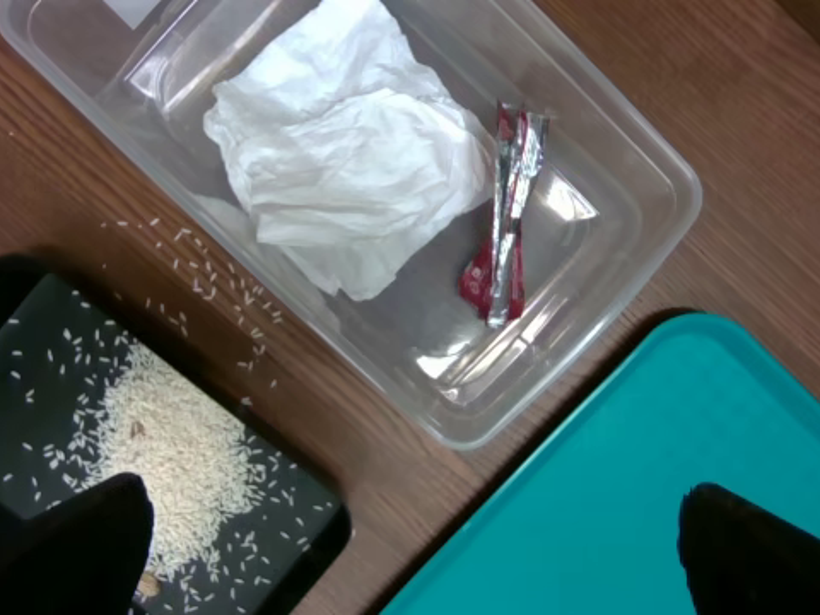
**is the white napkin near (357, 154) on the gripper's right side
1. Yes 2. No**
2

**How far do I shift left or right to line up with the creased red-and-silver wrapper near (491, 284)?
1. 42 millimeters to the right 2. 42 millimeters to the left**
1

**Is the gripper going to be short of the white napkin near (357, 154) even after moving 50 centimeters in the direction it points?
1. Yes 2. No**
2

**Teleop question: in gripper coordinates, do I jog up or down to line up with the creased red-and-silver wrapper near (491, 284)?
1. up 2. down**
2

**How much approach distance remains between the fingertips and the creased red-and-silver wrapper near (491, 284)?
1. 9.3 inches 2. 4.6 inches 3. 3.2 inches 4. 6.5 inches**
1

